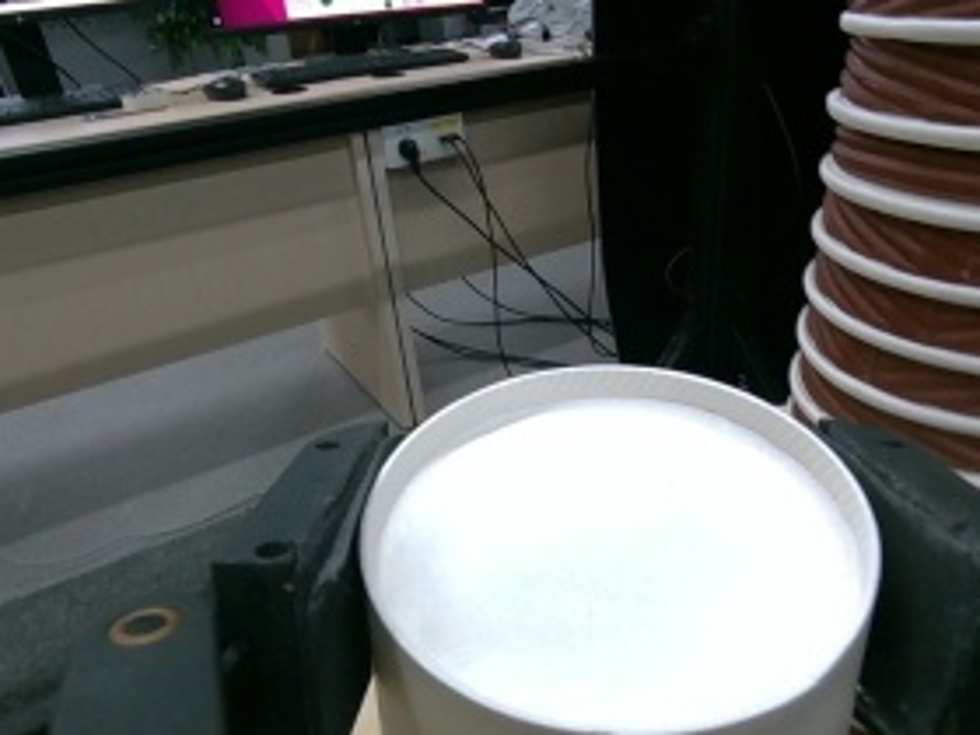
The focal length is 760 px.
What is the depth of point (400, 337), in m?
1.638
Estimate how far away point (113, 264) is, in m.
1.294
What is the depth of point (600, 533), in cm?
8.3
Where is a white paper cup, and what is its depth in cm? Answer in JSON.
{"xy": [621, 530], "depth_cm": 8.4}
